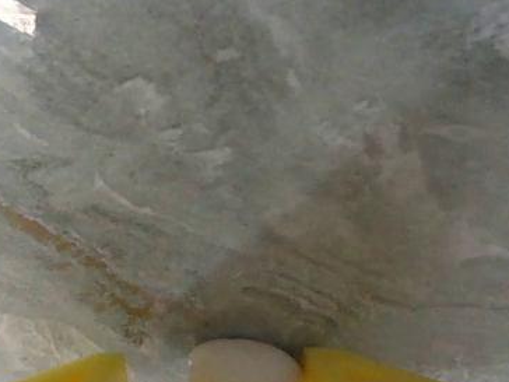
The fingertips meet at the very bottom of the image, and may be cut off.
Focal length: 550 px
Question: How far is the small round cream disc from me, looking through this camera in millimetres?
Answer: 84 millimeters

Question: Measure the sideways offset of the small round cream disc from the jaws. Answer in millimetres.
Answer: Right 5 millimeters

